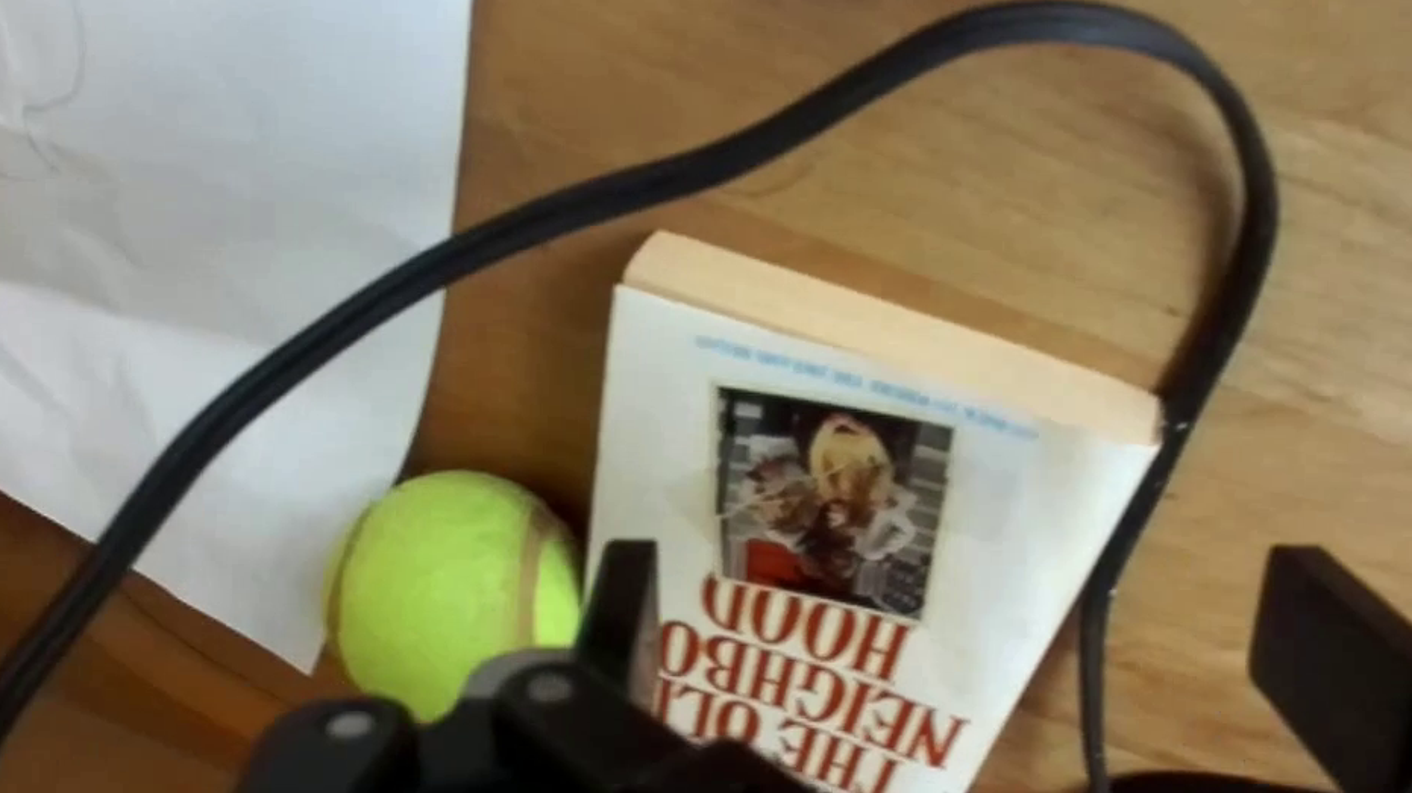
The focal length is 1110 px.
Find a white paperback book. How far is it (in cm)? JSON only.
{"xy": [874, 469], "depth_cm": 22.3}
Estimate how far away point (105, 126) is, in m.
0.249
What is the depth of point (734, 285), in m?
0.216
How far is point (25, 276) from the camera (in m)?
0.284
